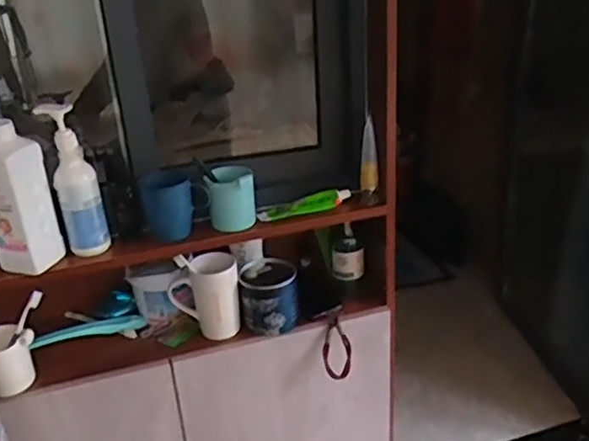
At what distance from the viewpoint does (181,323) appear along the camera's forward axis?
3.927 feet

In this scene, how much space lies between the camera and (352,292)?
4.351 feet

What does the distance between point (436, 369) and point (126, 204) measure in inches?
57.26

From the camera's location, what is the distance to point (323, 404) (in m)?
1.264

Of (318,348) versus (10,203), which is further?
(318,348)

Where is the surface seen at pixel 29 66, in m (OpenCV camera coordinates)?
(-1.029, -0.602, 2.455)

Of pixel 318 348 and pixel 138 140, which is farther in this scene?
pixel 318 348

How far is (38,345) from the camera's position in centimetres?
114.1

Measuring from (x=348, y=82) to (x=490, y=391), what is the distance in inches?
56.59

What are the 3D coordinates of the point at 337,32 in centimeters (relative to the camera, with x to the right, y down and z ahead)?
(7.5, -32.8, 108.3)

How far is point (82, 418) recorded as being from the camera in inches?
43.73

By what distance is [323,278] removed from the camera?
136.4cm

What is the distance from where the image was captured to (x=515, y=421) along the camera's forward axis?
2000 millimetres

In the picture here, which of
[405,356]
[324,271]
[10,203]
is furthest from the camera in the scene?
[405,356]

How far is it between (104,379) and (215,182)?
1.319ft

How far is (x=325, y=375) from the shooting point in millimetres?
1215

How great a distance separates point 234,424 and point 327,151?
56.0cm

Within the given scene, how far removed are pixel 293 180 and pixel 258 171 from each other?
71mm

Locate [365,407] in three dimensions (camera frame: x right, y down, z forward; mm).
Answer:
(150, 398, 1319)

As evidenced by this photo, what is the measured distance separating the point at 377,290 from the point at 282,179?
12.15 inches

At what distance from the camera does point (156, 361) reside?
3.688 ft

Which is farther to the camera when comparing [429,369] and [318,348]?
[429,369]

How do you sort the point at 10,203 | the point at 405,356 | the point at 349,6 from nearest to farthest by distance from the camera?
the point at 10,203, the point at 349,6, the point at 405,356
